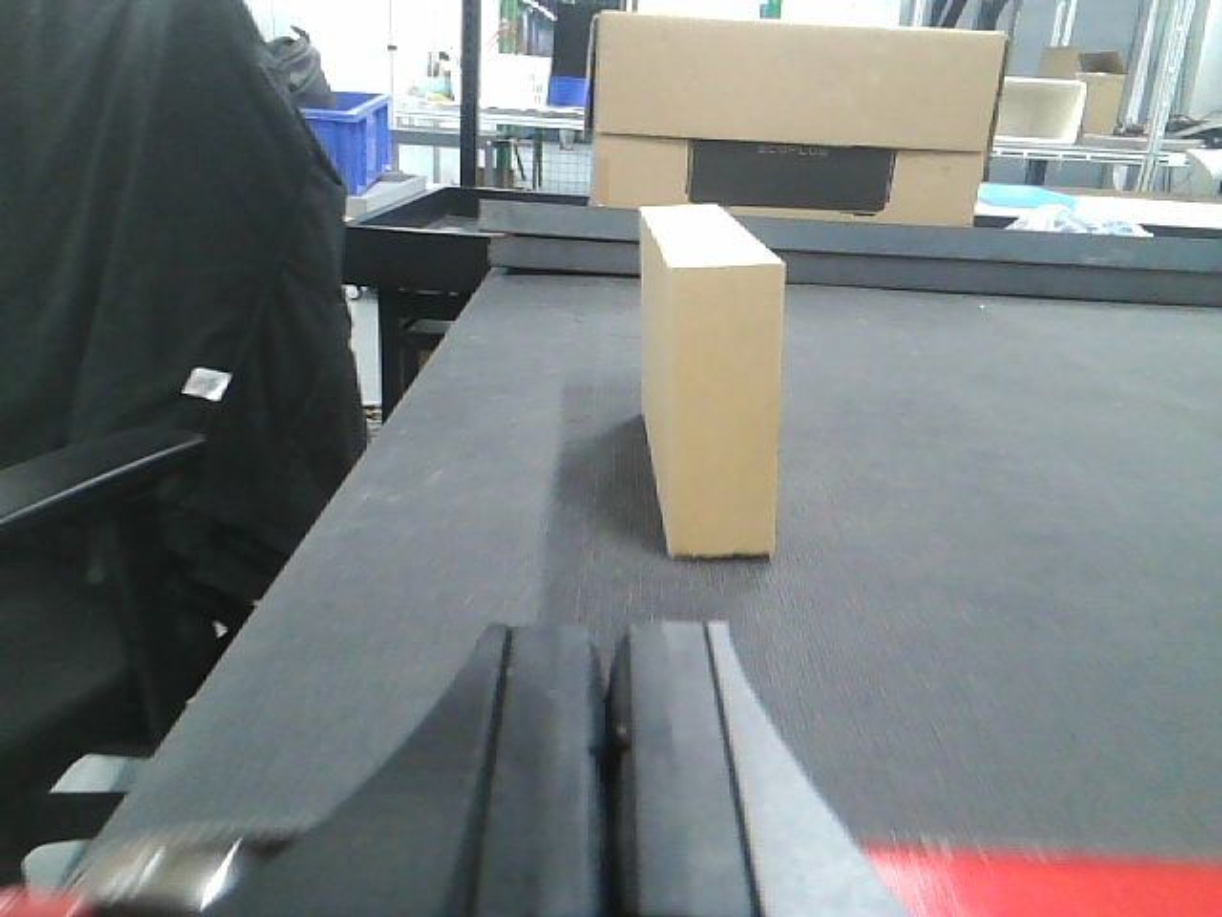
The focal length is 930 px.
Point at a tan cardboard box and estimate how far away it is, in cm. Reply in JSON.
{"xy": [783, 119], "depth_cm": 109.7}
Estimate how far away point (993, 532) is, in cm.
52.6
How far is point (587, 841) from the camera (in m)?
0.074
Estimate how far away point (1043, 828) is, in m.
0.313
